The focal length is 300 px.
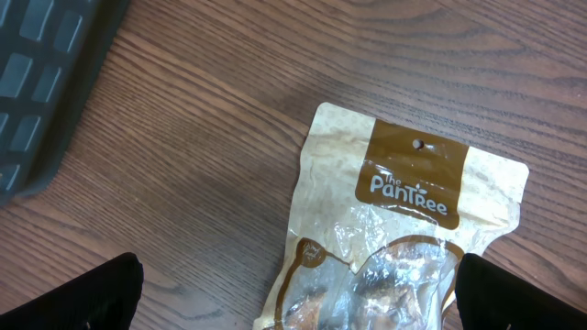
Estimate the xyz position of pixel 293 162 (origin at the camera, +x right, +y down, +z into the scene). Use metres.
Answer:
(0.000, -0.002, 0.228)

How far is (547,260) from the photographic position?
0.21 meters

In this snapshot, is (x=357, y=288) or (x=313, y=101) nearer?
(x=357, y=288)

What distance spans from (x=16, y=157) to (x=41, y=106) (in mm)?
39

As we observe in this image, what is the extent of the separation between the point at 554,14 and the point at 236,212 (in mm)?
269

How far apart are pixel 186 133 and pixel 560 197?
280 mm

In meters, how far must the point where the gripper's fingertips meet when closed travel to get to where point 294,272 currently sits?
0.13

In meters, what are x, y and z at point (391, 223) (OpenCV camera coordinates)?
(0.063, 0.038, 0.195)

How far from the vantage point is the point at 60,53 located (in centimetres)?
19.0

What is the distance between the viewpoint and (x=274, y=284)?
0.23 m

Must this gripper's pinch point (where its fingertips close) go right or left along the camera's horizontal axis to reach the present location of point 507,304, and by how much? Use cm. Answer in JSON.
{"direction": "right", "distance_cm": 4.9}

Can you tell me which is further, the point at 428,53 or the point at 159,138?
the point at 159,138

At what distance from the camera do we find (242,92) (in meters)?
0.23

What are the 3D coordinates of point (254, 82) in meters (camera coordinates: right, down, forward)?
(-0.031, -0.064, 0.229)

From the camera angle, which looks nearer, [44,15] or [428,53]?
[44,15]

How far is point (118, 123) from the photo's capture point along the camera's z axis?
0.24m

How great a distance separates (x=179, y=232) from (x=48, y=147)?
0.12 m

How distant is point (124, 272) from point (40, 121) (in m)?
0.19

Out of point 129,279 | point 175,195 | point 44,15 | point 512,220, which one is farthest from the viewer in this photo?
point 175,195

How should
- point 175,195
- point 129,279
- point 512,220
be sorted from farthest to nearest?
point 175,195 > point 512,220 > point 129,279

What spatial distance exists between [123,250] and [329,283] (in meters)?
0.17

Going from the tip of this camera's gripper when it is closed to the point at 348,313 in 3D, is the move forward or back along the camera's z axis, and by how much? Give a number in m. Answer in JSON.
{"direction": "forward", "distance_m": 0.109}

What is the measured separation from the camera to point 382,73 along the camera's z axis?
0.22 metres

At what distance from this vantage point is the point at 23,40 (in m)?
0.16

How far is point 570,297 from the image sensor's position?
0.691 feet

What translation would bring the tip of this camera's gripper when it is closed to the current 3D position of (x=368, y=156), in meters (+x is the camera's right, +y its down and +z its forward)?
(0.052, -0.040, 0.113)

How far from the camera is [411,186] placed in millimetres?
201
